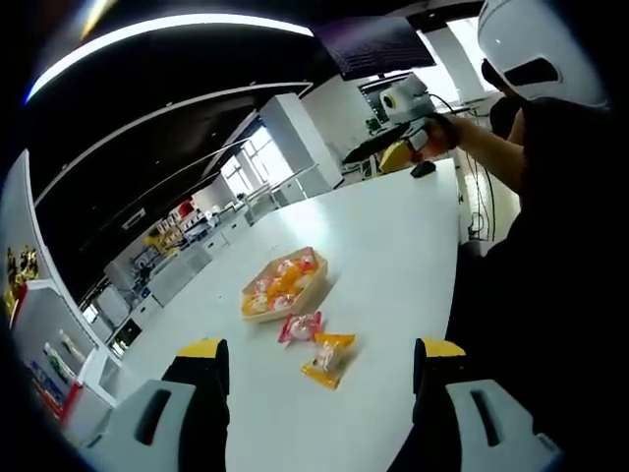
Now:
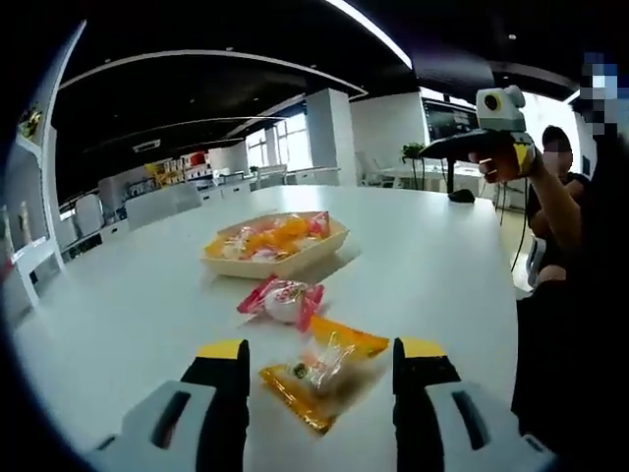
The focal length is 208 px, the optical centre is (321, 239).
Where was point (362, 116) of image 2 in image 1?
[316, 107]
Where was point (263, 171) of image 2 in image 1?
[250, 198]
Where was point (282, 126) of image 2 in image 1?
[249, 146]
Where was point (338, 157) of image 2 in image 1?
[312, 154]
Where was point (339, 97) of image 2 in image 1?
[288, 99]
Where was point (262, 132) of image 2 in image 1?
[234, 159]
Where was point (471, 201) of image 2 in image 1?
[433, 169]
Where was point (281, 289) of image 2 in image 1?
[297, 322]
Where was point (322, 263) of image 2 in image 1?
[318, 292]
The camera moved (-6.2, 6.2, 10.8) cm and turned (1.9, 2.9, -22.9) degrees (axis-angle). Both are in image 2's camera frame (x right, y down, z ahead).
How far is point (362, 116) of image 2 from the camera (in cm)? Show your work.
Same point in image 1: (316, 107)
Lens distortion: too large to triangulate
Depth ≈ 438.8 cm
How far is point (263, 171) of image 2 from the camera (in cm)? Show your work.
Same point in image 1: (250, 198)
Lens distortion: small
With the camera's turn undone = (250, 198) rotated by (-1.9, -2.9, 22.9) degrees = (259, 178)
Disparity in y = 178 − 171 = 7 px, too small to triangulate
Depth ≈ 269.2 cm
